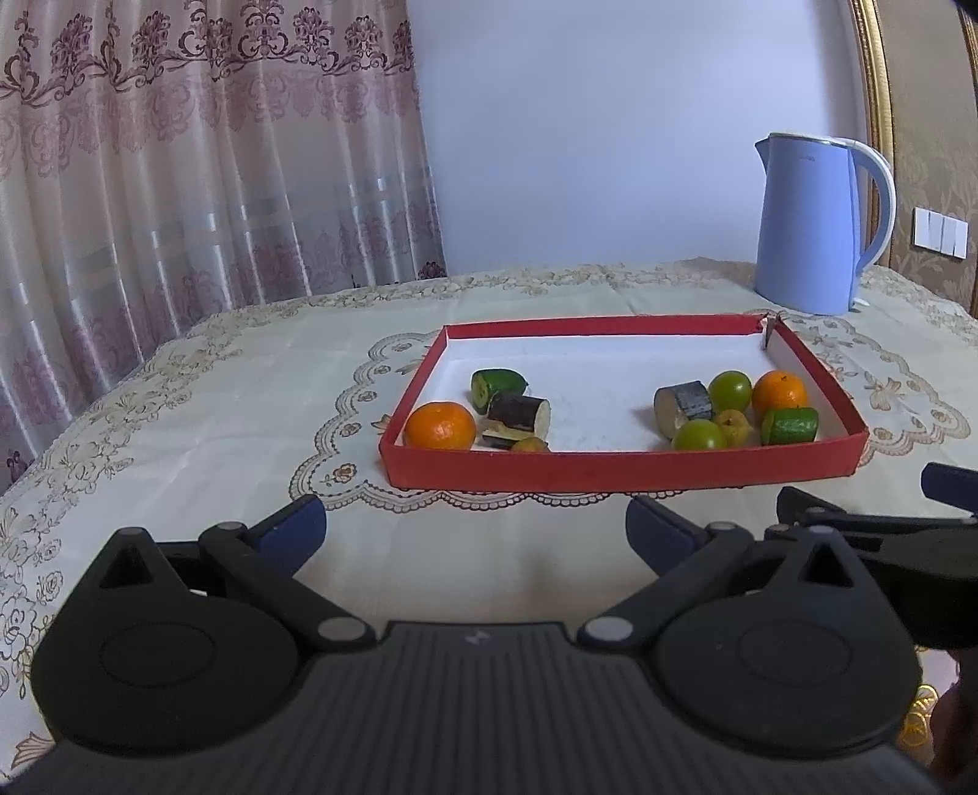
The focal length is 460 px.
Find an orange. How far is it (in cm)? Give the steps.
Pixel: (436, 426)
Endpoints: (406, 424), (476, 426)
Apparent size = sqrt((476 - 406)**2 + (426 - 424)**2) = 70 px
Physical size ~ 4.4 cm
Distance = focal length * physical size / apparent size = 460 * 4.4 / 70 = 28.9 cm
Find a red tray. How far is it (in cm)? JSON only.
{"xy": [653, 351], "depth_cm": 38.8}
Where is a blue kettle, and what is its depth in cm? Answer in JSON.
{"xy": [813, 258], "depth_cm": 43.5}
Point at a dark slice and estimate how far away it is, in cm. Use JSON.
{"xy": [677, 404], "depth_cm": 26.8}
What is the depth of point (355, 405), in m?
0.375
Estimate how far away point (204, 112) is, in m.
0.666
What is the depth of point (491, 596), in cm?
20.0
